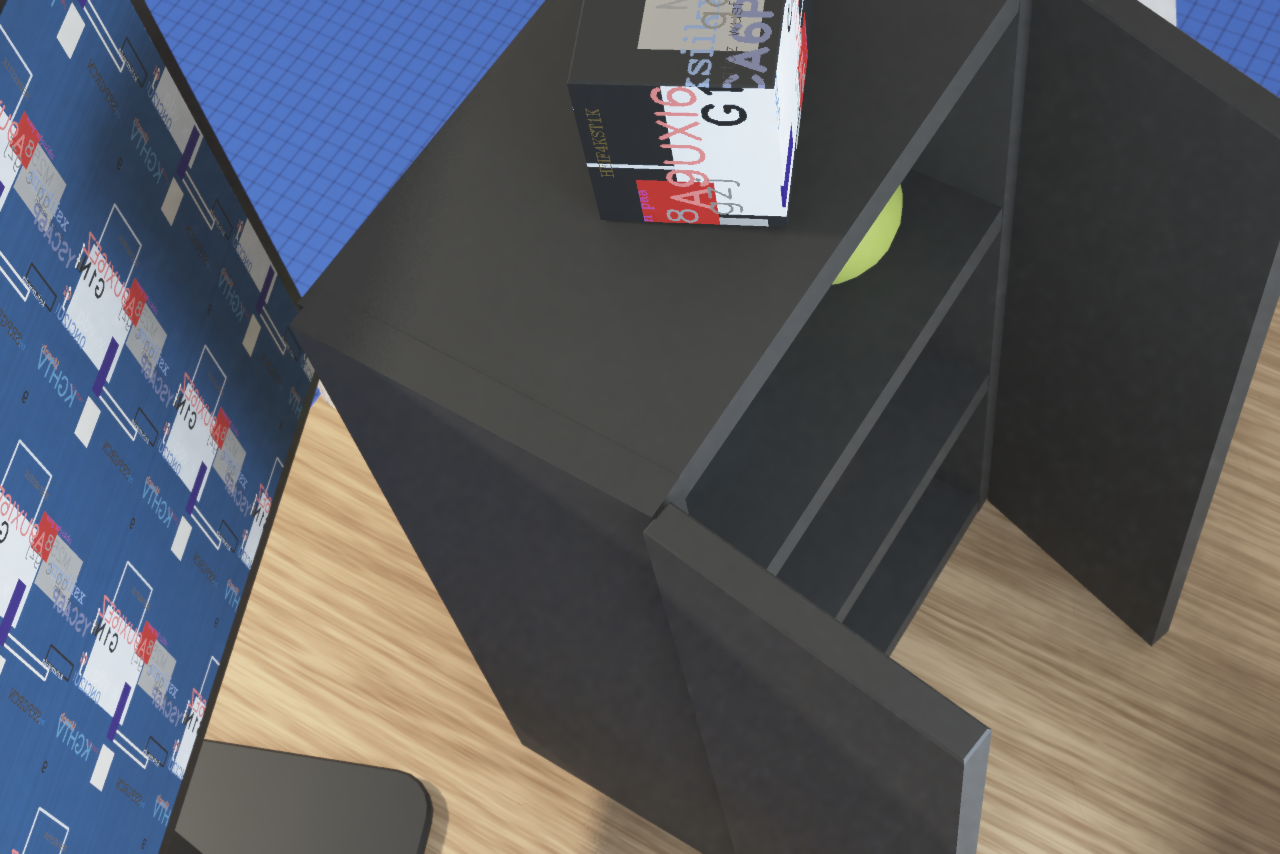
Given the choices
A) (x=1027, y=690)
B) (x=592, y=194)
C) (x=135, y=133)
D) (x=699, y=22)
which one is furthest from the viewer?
(x=1027, y=690)

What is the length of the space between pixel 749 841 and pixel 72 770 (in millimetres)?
314

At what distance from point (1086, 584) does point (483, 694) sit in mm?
354

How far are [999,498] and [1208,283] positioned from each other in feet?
1.127

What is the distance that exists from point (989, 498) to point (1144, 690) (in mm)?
142

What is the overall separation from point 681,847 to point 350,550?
0.280 meters

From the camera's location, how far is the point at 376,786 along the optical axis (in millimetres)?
1029

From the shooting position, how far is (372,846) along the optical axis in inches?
39.83

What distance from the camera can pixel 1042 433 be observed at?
3.118 feet

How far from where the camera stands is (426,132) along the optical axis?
218.5 centimetres

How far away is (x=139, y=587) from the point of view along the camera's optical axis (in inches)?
32.14

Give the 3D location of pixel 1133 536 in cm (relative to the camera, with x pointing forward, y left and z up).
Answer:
(94.2, -25.7, -5.7)

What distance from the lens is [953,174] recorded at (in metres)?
0.808

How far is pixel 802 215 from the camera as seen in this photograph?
641mm

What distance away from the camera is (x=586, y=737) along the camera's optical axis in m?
0.924

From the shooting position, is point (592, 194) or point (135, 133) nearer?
point (592, 194)

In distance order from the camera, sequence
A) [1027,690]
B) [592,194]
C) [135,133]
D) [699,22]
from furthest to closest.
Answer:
[1027,690]
[135,133]
[592,194]
[699,22]

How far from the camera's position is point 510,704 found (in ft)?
3.171

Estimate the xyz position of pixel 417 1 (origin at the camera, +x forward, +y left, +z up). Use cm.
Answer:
(229.0, 28.2, 53.9)

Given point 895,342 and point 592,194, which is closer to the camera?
point 592,194

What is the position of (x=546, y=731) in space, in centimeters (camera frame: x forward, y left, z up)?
(97.0, 5.0, -16.3)

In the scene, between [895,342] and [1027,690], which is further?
[1027,690]
